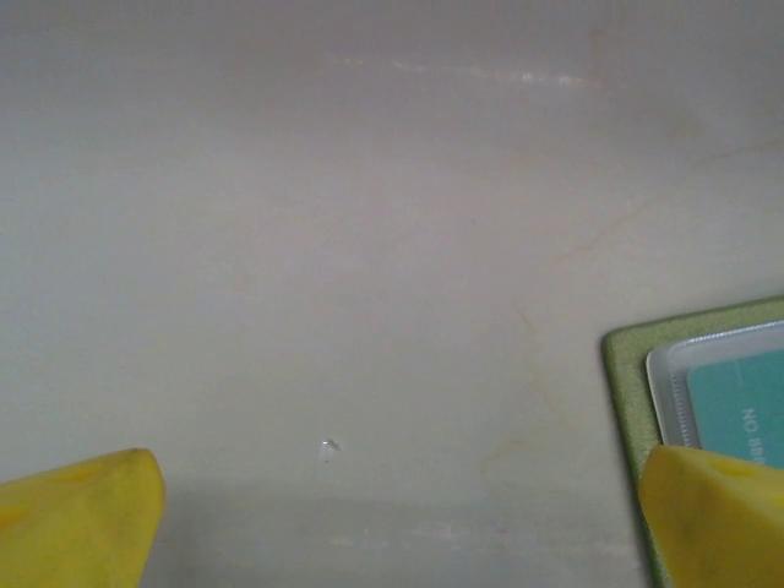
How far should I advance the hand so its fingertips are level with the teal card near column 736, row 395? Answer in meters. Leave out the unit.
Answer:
0.033
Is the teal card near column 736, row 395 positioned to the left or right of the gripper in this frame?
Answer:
right
